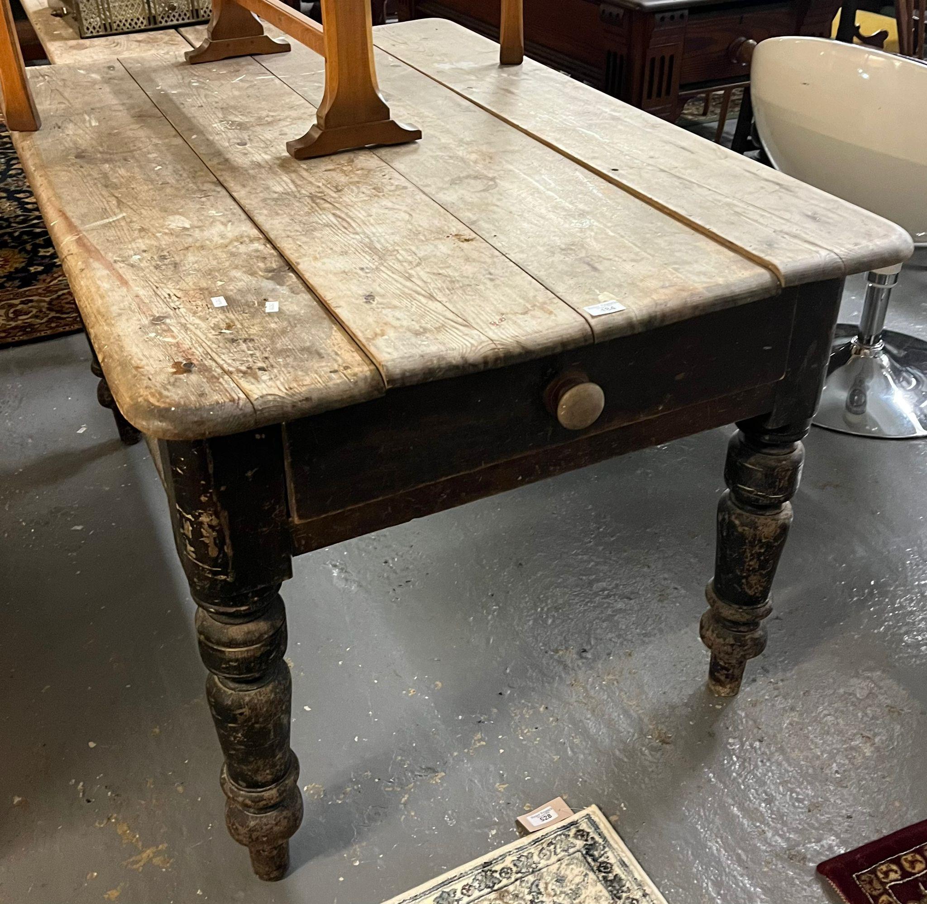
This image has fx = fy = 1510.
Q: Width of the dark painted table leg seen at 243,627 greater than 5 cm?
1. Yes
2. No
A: 1
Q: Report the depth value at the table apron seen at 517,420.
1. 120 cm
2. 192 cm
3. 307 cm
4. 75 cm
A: 2
